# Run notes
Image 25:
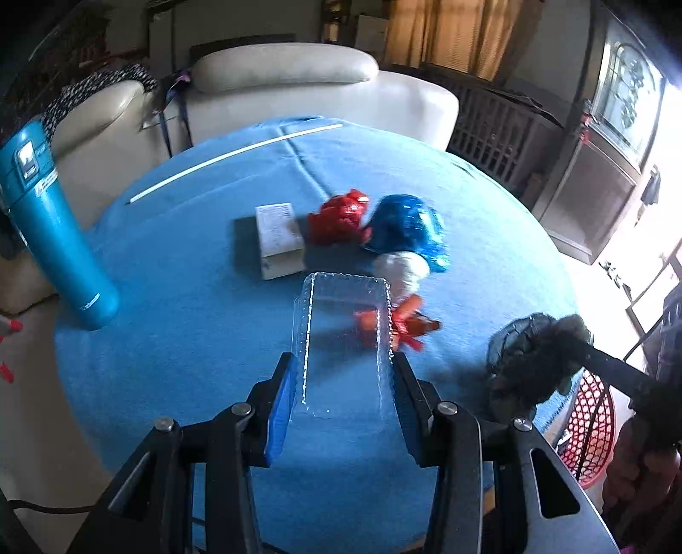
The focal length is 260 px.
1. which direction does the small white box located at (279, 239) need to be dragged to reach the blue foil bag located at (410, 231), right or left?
Right
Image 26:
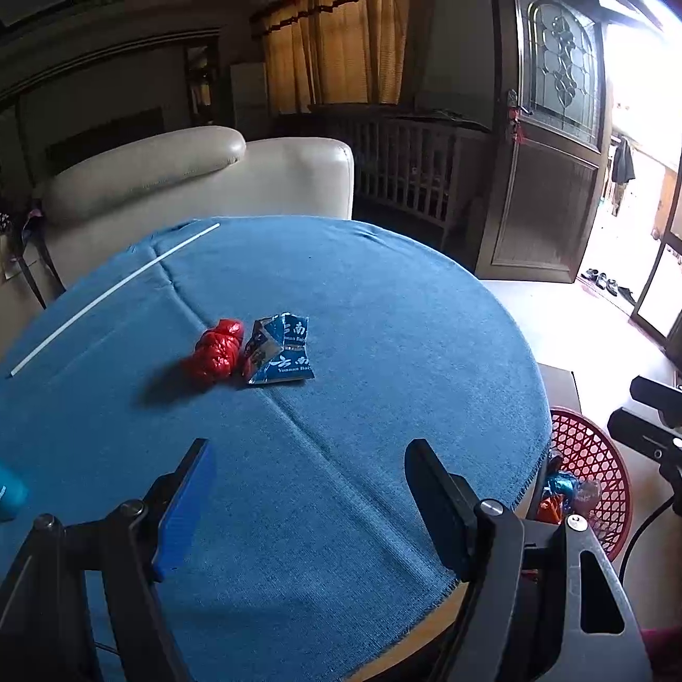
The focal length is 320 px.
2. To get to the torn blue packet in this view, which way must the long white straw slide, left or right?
Right
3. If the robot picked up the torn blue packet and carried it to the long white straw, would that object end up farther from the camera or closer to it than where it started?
Farther
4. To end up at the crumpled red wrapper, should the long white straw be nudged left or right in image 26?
Right
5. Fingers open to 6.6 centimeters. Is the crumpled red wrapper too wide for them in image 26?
No
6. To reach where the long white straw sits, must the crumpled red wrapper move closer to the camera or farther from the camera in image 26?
Farther
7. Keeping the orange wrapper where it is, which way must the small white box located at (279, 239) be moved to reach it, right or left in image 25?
Right
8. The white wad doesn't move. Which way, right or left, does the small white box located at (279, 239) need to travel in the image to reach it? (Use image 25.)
Right
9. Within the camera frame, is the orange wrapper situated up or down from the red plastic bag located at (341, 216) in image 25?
Down
